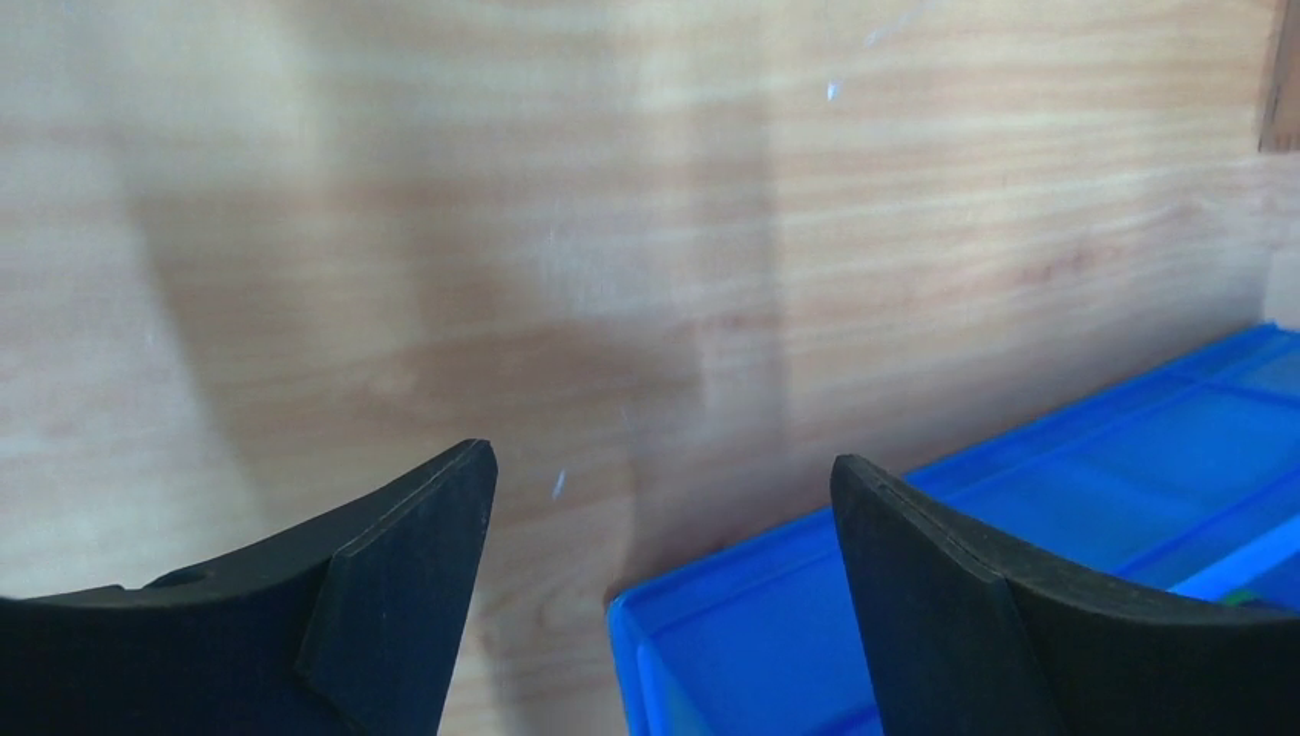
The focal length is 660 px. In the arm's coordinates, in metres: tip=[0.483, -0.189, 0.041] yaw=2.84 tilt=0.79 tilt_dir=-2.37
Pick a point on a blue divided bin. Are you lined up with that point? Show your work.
Blue divided bin: at (1144, 482)
Going straight down, the gripper lands at: (619, 429)
Error right in the picture: about 0.150 m
Error up in the picture: about -0.019 m
Picture right, in the arm's axes = (cos(yaw), sin(yaw)) = (cos(2.84), sin(2.84)) = (-0.955, 0.297)
Picture up, in the arm's axes = (-sin(yaw), cos(yaw)) = (-0.297, -0.955)
Move = error right * picture right + error up * picture up = 0.150 * (-0.955, 0.297) + (-0.019) * (-0.297, -0.955) = (-0.138, 0.063) m
Target = tip + move = (0.483, -0.189) + (-0.138, 0.063) = (0.345, -0.126) m
Distance to move = sqrt((-0.138)^2 + 0.063^2) = 0.152 m
Lined up (within 0.02 m)? 0.152 >= 0.02, so no
